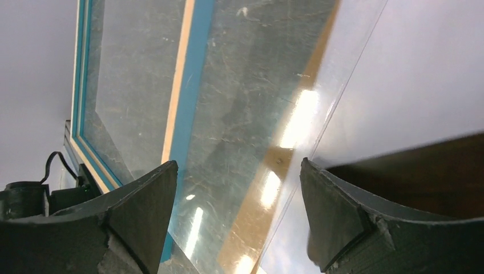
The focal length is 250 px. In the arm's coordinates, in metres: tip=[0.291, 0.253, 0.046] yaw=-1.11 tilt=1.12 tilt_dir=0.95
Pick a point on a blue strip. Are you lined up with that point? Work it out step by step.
Blue strip: at (194, 58)
Where the gripper would land if it went straight down: (274, 162)
Error right in the image ≈ -0.082 m
Error up in the image ≈ 0.093 m
Image right, in the arm's axes = (cos(yaw), sin(yaw)) = (cos(-1.11), sin(-1.11)) = (0.445, -0.896)
Image up, in the arm's axes = (-sin(yaw), cos(yaw)) = (0.896, 0.445)
Move = error right · image right + error up · image up = -0.082 · (0.445, -0.896) + 0.093 · (0.896, 0.445) = (0.047, 0.115) m
Goal = tip + move = (0.291, 0.253) + (0.047, 0.115) = (0.338, 0.368) m
Length of the move = √(0.047² + 0.115²) = 0.124 m
Lined up (within 0.02 m)? 0.124 ≥ 0.02, so no
